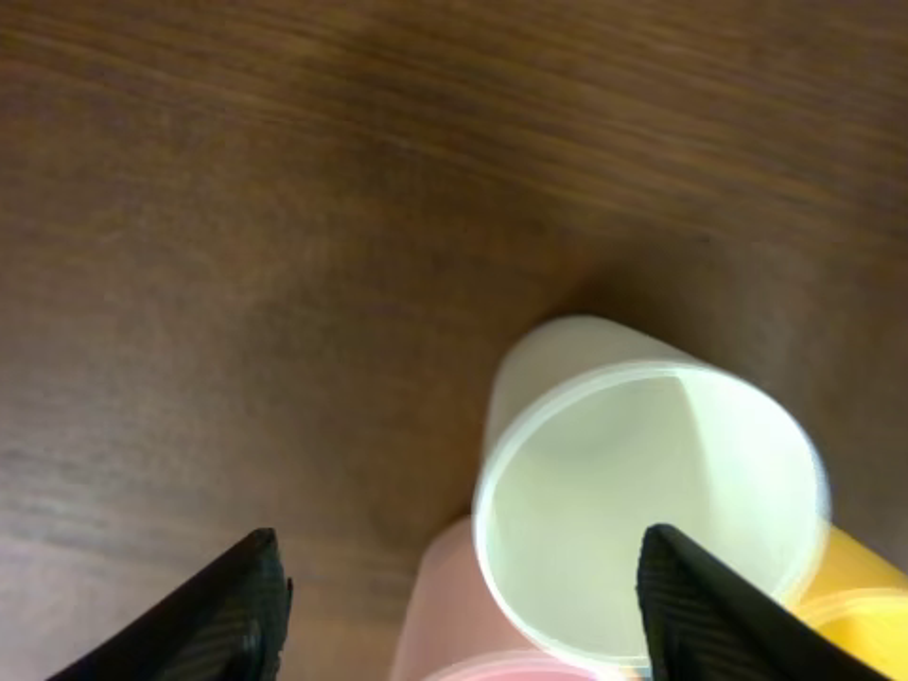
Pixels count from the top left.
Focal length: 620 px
Query: Sighting down the gripper, is the soft pink plastic cup within 30 mm of that line? Return JSON.
Result: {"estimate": false}
Query: how far ahead of the gripper tips is the soft pink plastic cup along its axis
Give it in mm. Return JSON.
Result: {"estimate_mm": 38}
